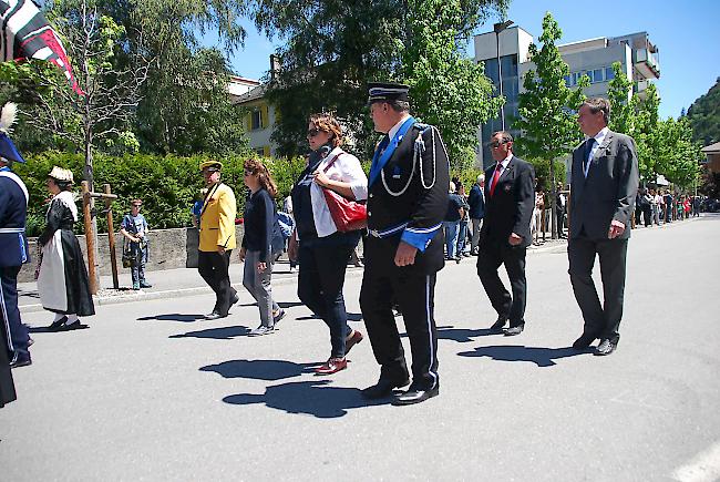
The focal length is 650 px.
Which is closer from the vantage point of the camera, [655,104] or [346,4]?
[346,4]

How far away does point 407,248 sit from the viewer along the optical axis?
4129 mm

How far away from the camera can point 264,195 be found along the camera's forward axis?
6973 mm

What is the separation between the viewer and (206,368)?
18.4 feet

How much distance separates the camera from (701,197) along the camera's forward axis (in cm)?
7081

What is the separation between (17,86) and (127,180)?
177 inches

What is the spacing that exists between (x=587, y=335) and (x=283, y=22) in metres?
24.5

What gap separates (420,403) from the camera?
4.36m

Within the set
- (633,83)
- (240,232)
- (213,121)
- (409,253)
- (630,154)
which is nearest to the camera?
(409,253)

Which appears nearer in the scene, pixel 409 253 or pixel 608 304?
pixel 409 253

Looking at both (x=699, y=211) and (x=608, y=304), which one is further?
(x=699, y=211)

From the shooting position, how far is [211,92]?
88.6 feet

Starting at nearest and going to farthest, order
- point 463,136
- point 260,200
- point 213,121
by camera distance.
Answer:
1. point 260,200
2. point 463,136
3. point 213,121

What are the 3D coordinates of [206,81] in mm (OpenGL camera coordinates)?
(-6249, 6498, -26422)

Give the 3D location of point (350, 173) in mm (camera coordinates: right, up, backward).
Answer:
(-76, 547, -5254)

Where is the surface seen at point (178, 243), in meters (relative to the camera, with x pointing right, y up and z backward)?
(-4.38, -0.05, -15.70)

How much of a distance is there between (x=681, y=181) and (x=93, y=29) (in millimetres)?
47641

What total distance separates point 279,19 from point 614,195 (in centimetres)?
2433

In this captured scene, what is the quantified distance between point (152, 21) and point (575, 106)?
15801 mm

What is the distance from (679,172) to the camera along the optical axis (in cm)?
4806

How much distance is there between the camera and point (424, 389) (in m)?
4.43

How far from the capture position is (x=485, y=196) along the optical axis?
270 inches

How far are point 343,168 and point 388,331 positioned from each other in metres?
1.47
